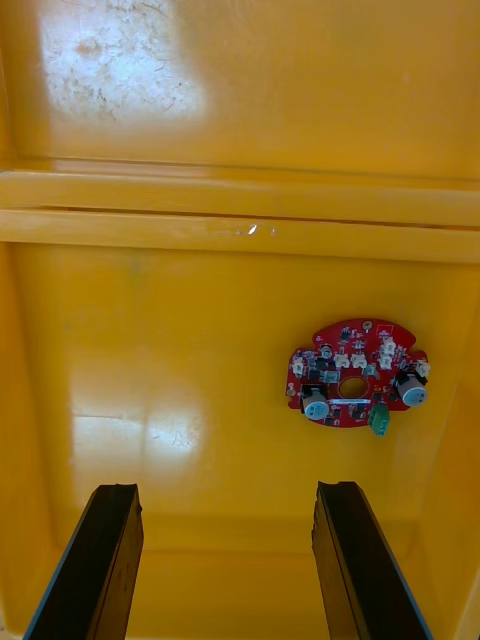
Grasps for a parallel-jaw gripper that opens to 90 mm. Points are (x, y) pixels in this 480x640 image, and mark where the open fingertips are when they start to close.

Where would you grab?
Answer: [[303, 418], [332, 301]]

